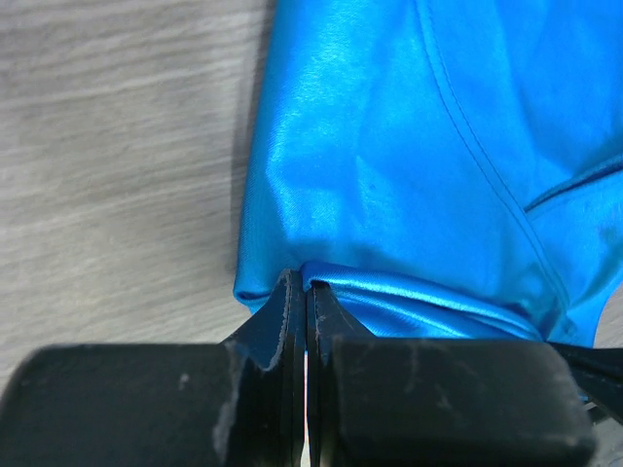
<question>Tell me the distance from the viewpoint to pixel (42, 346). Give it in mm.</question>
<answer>140</answer>
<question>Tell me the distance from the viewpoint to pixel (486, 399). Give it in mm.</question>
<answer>31</answer>
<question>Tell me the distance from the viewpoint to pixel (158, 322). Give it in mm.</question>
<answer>152</answer>
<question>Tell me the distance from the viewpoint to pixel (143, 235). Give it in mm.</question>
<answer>138</answer>
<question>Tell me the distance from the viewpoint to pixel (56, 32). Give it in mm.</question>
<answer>109</answer>
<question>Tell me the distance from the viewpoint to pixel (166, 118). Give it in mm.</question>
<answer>127</answer>
